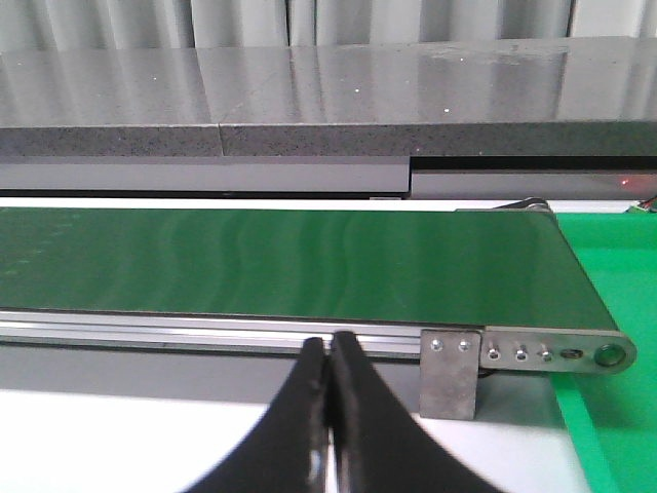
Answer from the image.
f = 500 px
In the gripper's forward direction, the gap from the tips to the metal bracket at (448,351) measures 14.3cm.
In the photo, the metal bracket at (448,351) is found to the right of the gripper.
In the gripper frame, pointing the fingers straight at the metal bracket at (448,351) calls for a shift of 6.7cm right and 9.0cm down.
